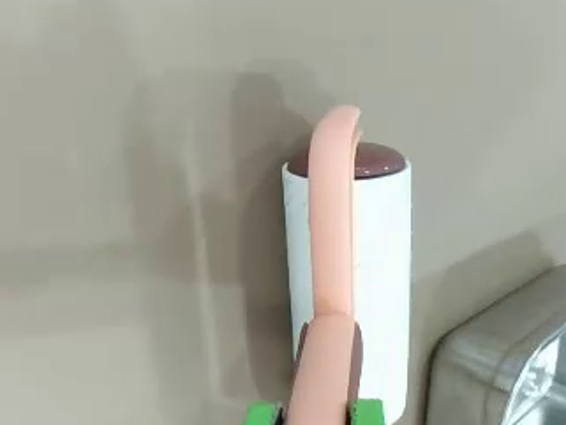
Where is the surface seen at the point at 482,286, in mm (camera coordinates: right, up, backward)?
(114, -42, -354)

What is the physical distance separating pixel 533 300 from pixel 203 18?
259mm

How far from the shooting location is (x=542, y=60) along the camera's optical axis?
13.84 inches

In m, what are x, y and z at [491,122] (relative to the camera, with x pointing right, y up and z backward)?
(0.109, 0.049, -0.325)

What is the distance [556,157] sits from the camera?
15.25 inches

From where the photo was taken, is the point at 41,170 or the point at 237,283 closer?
the point at 41,170

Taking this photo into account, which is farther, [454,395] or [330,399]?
[454,395]

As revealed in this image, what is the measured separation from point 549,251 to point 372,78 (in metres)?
0.224

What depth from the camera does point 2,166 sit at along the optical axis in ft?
0.541

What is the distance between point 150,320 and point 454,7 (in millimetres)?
196

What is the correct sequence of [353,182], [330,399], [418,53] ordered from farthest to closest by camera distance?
[418,53] > [353,182] > [330,399]

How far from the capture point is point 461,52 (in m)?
0.295

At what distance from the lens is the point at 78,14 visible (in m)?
0.171

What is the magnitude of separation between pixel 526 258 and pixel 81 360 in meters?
0.293

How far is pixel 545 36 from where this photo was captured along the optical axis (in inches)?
13.72

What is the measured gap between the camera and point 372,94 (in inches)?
10.20

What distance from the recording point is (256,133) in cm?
22.3

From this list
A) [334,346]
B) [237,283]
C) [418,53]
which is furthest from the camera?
[418,53]

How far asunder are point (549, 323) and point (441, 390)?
68 mm

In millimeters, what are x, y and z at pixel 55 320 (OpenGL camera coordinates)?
(-69, -32, -184)

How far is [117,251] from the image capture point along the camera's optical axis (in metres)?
0.195

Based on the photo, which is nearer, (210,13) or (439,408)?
(210,13)
